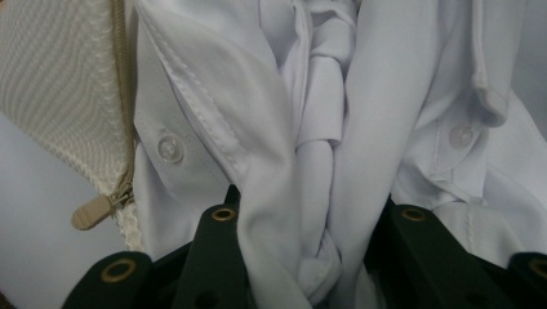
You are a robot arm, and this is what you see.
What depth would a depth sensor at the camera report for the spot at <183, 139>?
Approx. 9.7 centimeters.
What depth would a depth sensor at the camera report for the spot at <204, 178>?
Approx. 10.2 centimeters.
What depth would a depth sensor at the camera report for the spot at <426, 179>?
Approx. 9.3 centimeters.
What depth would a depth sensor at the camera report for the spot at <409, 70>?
Approx. 7.5 centimeters.
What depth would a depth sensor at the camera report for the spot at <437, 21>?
Approx. 8.0 centimeters.
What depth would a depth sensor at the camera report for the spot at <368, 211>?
Approx. 7.4 centimeters.
